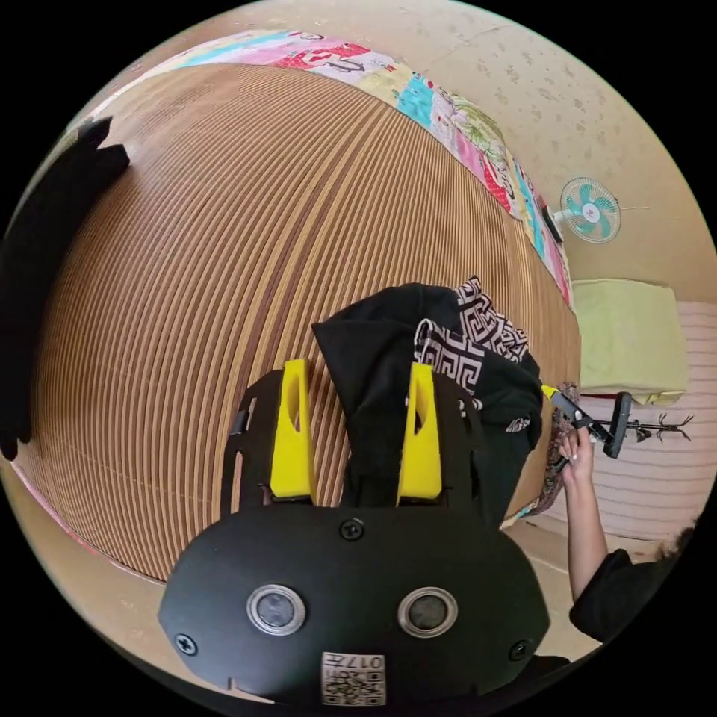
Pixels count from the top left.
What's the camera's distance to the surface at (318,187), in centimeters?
15.6 cm.

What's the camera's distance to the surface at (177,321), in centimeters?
10.9 cm.

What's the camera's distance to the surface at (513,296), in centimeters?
32.3 cm.

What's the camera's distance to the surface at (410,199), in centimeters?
21.0 cm.

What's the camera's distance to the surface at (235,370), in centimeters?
12.9 cm.

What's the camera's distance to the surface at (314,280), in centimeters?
15.6 cm.

